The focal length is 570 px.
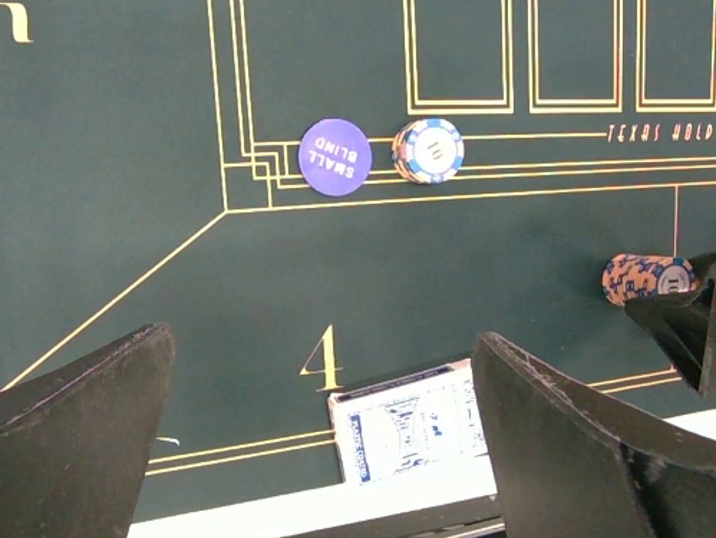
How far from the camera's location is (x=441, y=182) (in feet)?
1.26

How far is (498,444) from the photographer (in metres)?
0.12

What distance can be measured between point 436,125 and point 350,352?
0.513ft

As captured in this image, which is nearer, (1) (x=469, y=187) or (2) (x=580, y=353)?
(1) (x=469, y=187)

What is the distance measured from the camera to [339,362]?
37.5 cm

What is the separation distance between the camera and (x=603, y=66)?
414mm

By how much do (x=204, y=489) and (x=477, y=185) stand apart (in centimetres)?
27.1

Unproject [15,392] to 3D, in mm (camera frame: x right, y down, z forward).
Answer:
(-60, 22, 95)

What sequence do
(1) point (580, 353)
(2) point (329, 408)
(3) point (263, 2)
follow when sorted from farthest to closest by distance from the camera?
(1) point (580, 353) > (2) point (329, 408) > (3) point (263, 2)

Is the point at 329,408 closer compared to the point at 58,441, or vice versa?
the point at 58,441

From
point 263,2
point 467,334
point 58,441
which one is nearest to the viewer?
point 58,441

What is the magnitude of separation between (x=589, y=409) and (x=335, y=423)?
28.7cm

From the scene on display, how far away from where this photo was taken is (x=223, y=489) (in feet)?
1.18

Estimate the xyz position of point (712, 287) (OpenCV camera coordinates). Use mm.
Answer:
(199, 11, 321)

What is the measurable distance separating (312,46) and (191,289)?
16.6cm

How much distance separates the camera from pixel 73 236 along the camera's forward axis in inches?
12.47

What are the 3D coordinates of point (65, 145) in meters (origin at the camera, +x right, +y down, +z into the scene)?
(-0.165, -0.069, 0.311)

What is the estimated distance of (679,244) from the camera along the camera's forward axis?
1.488 ft

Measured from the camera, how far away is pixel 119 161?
0.32 m

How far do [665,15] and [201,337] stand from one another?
407mm

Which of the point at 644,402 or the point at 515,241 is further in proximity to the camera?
the point at 644,402

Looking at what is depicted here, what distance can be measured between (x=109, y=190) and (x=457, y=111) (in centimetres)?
22.7

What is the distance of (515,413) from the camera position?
0.11 metres
